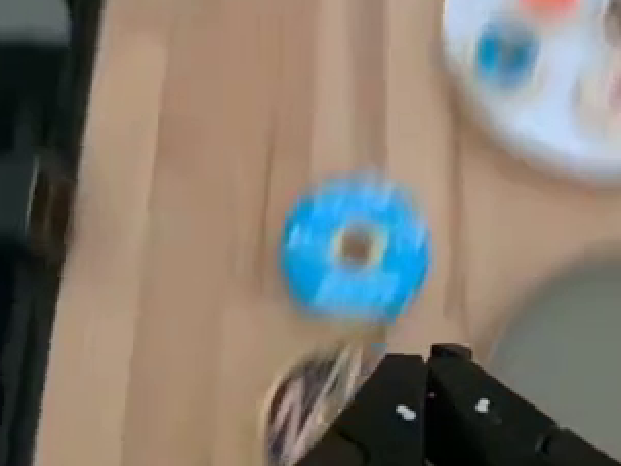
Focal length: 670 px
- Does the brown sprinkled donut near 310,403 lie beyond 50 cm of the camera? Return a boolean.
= False
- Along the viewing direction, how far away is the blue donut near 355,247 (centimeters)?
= 36.5
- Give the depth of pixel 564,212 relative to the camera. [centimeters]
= 39.7
